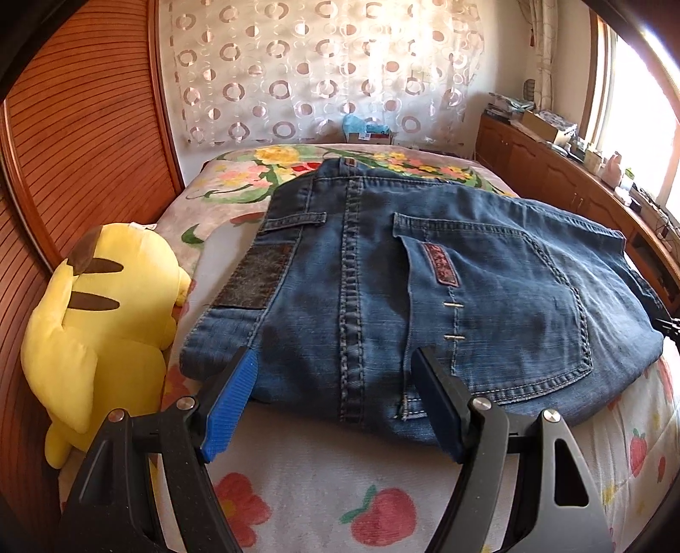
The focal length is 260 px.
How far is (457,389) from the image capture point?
0.077m

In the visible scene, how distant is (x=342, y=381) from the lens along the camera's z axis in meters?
0.112

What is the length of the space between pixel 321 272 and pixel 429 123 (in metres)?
2.017

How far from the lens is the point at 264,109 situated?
1.441 metres

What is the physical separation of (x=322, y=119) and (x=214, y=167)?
1029 millimetres

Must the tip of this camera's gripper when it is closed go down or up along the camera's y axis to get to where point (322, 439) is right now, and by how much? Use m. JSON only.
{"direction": "down", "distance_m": 0.041}

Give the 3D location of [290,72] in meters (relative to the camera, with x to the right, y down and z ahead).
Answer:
(-0.274, -1.372, 1.266)

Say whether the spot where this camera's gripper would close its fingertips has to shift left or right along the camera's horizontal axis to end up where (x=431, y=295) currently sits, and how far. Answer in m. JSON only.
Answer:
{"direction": "right", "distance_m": 0.056}

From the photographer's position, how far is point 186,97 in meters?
1.213

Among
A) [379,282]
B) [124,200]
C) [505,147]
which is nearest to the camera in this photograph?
[379,282]

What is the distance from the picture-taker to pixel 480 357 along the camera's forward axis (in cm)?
12.2

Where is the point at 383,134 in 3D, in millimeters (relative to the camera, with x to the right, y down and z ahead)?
(346, -1025, 1542)

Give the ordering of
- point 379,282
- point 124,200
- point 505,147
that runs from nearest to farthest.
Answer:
point 379,282 < point 124,200 < point 505,147

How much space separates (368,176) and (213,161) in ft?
3.460

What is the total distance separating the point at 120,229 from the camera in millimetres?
314

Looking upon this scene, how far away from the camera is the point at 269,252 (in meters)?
0.189

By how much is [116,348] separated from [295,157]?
97.0cm

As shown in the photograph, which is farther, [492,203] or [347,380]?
[492,203]

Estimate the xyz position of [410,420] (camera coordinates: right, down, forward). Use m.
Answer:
(0.035, 0.060, 0.104)

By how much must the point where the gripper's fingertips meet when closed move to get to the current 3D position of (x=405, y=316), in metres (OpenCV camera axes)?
(0.038, -0.019, 0.003)

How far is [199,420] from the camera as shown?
0.065 m

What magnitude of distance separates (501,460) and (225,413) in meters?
0.085

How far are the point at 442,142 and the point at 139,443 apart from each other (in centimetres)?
223.1

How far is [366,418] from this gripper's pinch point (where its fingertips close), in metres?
0.037

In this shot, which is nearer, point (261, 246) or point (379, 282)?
point (379, 282)

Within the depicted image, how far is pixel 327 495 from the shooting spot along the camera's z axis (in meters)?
0.095

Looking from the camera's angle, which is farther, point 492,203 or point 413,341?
point 492,203
